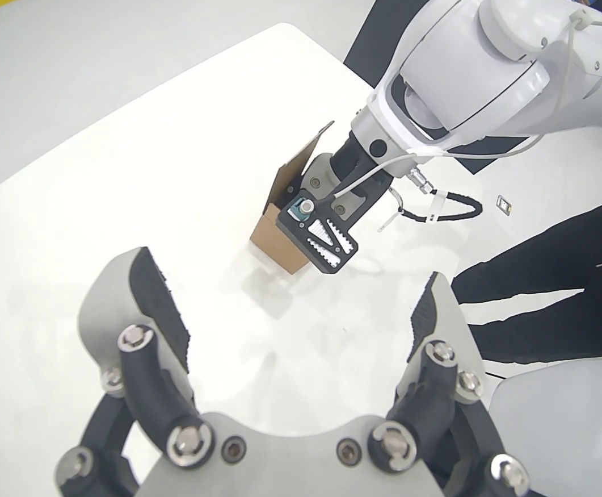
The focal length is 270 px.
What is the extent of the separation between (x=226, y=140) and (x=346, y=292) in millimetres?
308

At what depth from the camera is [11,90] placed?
3.260ft

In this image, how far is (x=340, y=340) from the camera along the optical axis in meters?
0.38

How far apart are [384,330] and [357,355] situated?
0.06m

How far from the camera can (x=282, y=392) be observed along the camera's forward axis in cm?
32.8

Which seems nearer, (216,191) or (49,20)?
(216,191)

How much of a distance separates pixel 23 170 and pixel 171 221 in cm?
19.4

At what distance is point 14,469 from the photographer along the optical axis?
0.21m

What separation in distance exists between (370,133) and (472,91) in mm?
77

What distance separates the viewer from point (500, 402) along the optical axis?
15.53 inches

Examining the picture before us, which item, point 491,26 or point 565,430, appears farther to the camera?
point 565,430

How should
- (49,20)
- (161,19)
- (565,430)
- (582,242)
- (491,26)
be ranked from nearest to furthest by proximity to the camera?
(491,26) < (565,430) < (582,242) < (49,20) < (161,19)

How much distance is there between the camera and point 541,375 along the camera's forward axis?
0.37 meters

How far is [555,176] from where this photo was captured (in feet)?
7.69

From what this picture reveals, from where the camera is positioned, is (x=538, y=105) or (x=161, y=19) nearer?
(x=538, y=105)

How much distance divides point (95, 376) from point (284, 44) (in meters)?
0.67

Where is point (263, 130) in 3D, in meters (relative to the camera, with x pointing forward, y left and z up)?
(0.475, 0.065, 0.205)

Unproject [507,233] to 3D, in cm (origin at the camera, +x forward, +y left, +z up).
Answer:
(177.7, -135.3, 10.2)

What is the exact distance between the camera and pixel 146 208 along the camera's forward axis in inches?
14.05

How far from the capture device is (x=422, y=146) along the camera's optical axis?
229mm

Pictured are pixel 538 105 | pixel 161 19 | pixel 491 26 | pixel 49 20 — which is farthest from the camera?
pixel 161 19

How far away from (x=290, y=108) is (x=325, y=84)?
12.2 cm

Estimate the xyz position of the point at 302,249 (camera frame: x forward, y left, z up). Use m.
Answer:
(0.226, -0.001, -0.001)
